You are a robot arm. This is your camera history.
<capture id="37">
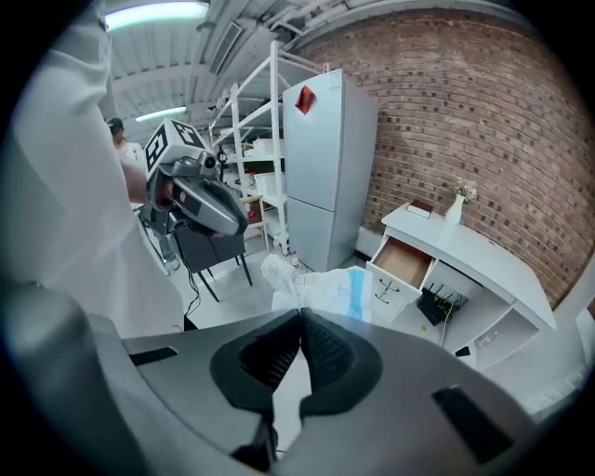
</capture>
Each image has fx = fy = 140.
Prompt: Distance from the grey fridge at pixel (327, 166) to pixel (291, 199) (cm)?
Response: 51.8 cm

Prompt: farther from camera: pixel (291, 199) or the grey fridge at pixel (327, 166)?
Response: pixel (291, 199)

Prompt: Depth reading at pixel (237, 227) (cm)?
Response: 15.7 cm

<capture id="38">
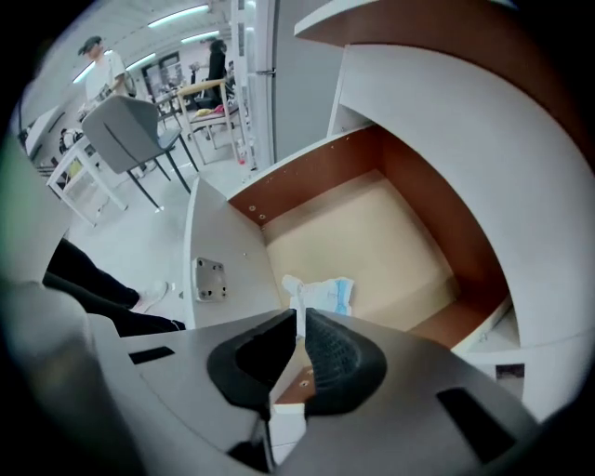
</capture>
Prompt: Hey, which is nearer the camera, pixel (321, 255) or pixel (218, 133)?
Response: pixel (321, 255)

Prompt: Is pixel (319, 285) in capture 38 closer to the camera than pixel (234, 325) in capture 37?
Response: no

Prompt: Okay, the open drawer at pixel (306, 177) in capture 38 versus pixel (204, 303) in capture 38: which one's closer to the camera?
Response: pixel (204, 303) in capture 38

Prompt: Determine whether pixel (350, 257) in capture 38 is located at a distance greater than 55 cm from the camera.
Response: no

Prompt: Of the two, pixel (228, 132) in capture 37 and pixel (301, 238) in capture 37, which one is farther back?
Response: pixel (228, 132) in capture 37

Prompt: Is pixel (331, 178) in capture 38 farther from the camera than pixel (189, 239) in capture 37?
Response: no

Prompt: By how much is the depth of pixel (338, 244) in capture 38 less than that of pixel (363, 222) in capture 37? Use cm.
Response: 131.0 cm

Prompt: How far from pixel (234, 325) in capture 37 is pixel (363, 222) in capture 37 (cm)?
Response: 173.0 cm

